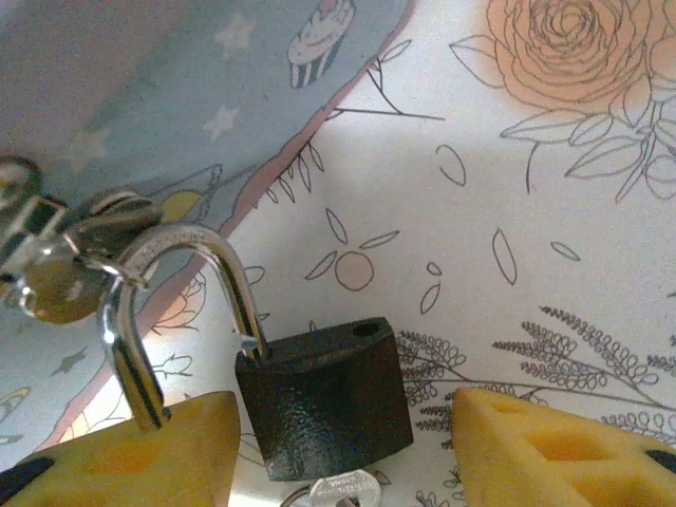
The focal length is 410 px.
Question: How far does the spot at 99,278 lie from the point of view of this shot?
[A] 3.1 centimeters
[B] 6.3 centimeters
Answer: B

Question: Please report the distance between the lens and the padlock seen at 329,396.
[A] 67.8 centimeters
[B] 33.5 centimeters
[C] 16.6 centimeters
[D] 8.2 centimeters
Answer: D

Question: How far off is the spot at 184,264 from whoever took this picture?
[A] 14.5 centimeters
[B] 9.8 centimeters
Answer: B

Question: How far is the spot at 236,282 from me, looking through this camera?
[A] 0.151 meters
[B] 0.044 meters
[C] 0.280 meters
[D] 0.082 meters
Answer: D

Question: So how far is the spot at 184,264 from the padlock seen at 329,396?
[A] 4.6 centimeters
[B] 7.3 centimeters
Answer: A

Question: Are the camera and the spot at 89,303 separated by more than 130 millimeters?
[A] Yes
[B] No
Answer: B

